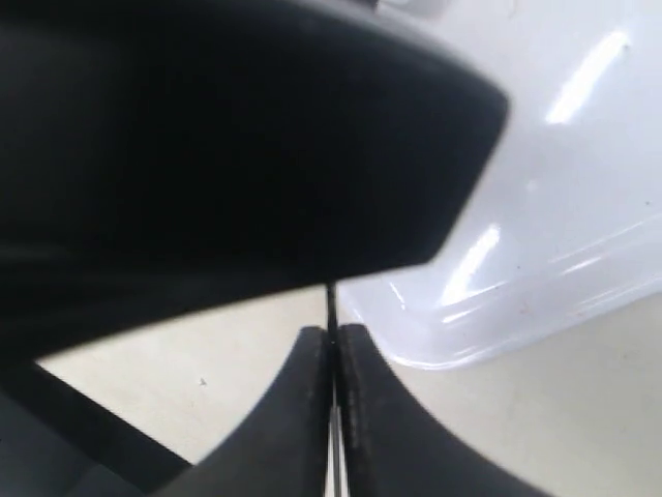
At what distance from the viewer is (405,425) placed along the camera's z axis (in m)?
0.07

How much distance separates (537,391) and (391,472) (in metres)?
0.17

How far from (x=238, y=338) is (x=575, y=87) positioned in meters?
0.17

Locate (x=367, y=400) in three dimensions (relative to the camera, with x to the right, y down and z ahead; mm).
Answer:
(6, 28, 83)

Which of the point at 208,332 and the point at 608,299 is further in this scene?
the point at 208,332

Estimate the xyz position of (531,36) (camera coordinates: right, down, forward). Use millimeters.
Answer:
(65, -62, 166)

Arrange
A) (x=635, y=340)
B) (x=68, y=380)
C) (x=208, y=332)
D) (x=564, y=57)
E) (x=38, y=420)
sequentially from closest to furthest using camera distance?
1. (x=564, y=57)
2. (x=635, y=340)
3. (x=208, y=332)
4. (x=68, y=380)
5. (x=38, y=420)

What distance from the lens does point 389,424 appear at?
0.08 meters

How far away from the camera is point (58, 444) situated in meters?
0.36

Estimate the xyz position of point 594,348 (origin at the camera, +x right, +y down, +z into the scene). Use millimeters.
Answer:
(100, 46, 194)

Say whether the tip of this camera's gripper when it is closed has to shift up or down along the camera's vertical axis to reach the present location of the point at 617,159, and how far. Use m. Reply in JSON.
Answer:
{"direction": "up", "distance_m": 0.056}

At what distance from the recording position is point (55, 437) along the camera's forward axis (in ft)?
1.18

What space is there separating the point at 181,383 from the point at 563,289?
177mm

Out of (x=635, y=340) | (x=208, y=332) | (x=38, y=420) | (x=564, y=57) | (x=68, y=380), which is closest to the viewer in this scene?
(x=564, y=57)

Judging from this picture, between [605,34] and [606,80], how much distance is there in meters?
0.01

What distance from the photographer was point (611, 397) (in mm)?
198

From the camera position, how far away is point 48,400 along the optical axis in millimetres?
357

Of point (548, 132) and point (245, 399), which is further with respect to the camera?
point (245, 399)

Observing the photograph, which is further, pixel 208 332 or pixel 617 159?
pixel 208 332

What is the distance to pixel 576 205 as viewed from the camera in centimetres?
17.8

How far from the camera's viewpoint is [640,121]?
16.6 cm

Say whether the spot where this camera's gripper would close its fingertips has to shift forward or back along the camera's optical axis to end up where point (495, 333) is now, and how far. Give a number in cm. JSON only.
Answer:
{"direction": "forward", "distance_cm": 7.6}

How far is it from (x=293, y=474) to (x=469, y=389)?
0.17 metres

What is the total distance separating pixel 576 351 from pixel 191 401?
174 mm

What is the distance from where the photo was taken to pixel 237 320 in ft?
0.75

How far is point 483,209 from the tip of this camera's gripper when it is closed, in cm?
9.5

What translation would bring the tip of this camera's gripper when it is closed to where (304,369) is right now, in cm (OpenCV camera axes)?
(-0.6, -0.8, -2.6)
